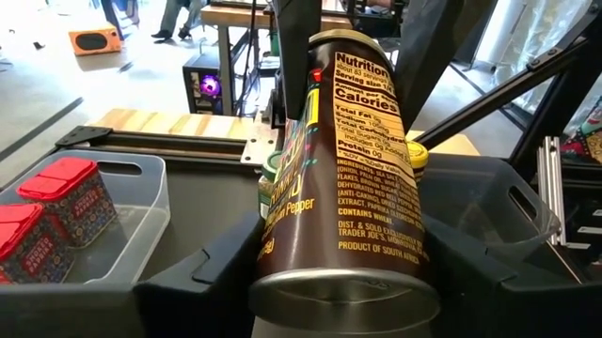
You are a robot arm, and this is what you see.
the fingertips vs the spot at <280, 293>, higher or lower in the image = Higher
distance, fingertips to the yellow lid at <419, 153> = 277 millimetres
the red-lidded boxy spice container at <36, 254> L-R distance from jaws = Left: 259 millimetres
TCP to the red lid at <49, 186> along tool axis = 184 millimetres
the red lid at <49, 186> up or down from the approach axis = Down
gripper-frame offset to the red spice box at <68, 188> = Left: 254 millimetres, down: 67 millimetres, forward: 190 millimetres
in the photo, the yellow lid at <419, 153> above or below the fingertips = Above
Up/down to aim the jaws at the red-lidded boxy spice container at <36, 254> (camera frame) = Down
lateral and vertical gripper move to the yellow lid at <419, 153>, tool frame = Right: 123 millimetres, down: 45 millimetres
